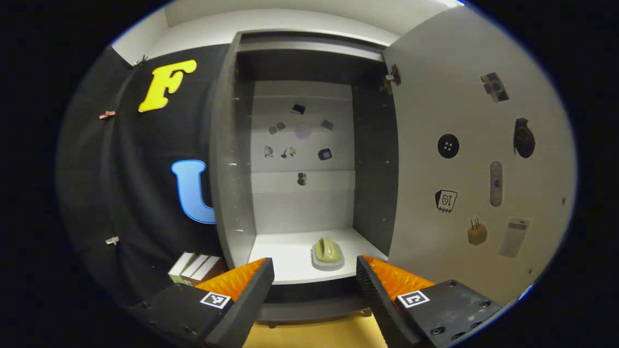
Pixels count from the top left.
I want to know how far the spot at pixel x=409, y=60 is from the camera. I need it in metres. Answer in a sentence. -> The spot at pixel x=409, y=60 sits 0.251 metres from the camera.
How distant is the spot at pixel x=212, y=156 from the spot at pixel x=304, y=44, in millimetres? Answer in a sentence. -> The vector from the spot at pixel x=304, y=44 to the spot at pixel x=212, y=156 has a length of 353 millimetres.
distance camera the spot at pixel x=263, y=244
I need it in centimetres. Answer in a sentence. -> The distance from the camera to the spot at pixel x=263, y=244 is 50.1 centimetres.
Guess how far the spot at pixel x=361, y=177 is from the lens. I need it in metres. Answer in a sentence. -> The spot at pixel x=361, y=177 appears at a camera distance of 0.573 metres.
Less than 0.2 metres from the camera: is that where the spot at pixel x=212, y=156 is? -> No.
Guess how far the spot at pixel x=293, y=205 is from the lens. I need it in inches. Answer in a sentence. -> In camera coordinates, the spot at pixel x=293, y=205 has a depth of 23.7 inches.
